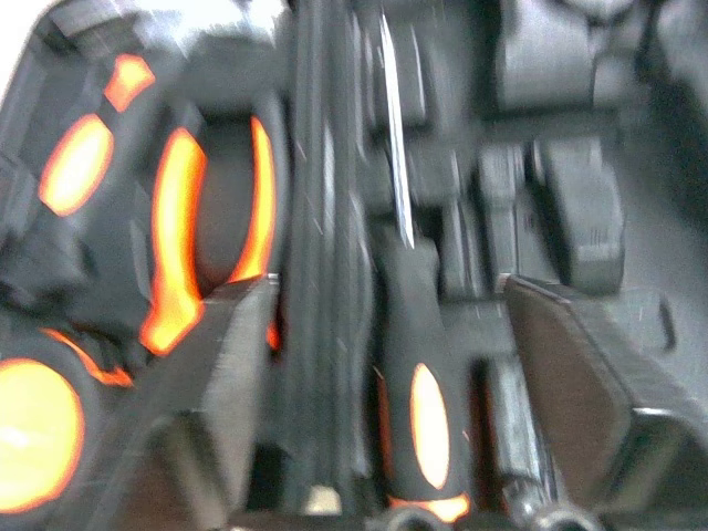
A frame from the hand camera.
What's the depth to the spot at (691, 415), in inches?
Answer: Approximately 2.4 inches.
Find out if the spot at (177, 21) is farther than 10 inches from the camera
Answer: No.
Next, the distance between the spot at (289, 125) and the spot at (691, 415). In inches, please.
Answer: Approximately 6.0 inches.
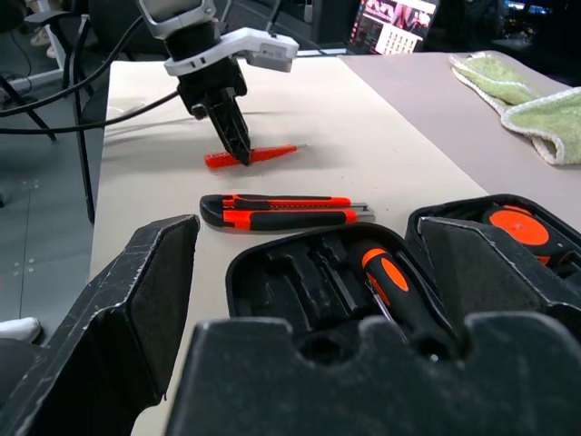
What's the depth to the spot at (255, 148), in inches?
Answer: Approximately 15.2 inches.
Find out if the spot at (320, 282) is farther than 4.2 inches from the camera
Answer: Yes.
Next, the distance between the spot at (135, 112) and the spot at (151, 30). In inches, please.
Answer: Approximately 6.1 inches.
